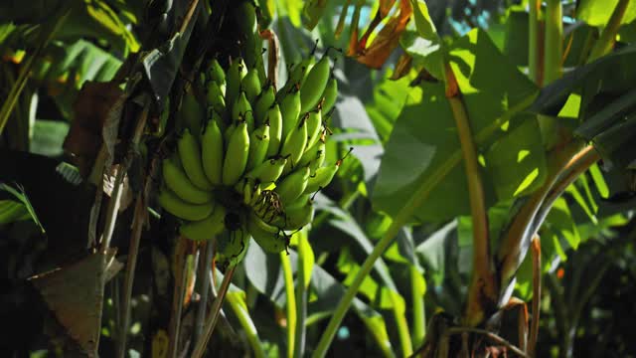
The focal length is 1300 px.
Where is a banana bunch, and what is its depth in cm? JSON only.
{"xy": [249, 155], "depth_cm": 288.2}
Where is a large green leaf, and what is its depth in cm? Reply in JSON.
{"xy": [440, 133], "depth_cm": 385.4}
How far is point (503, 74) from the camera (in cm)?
380.8
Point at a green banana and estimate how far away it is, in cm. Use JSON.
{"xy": [212, 152], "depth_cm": 284.2}
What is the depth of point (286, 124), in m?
2.945
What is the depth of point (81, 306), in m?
2.855
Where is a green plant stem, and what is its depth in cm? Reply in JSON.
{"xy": [478, 214], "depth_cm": 370.2}
